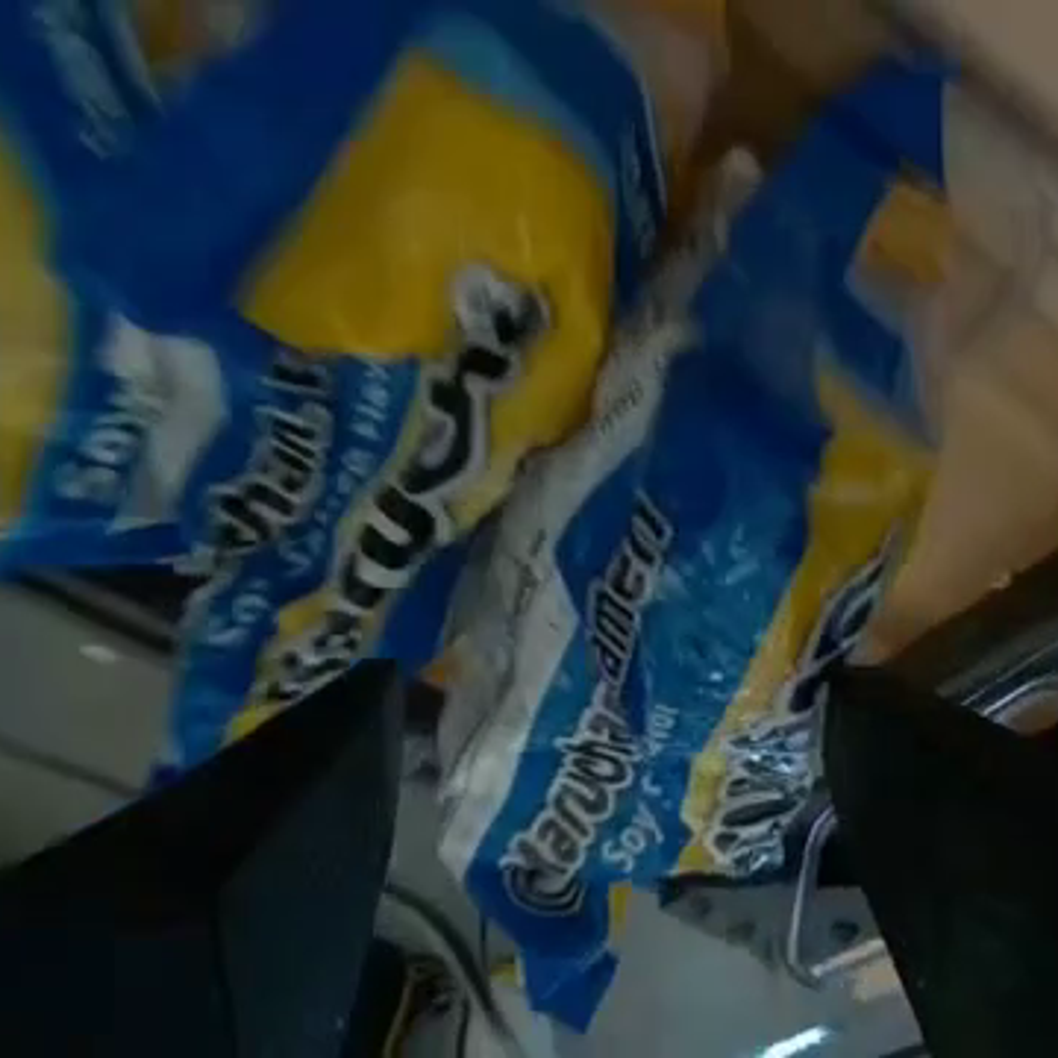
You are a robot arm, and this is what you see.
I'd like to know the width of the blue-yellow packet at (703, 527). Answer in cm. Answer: 3.9 centimetres, roughly.
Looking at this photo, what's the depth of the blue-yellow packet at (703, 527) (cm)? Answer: I'd say 8.6 centimetres.
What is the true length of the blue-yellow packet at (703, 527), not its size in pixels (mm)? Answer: Somewhere around 157 millimetres.
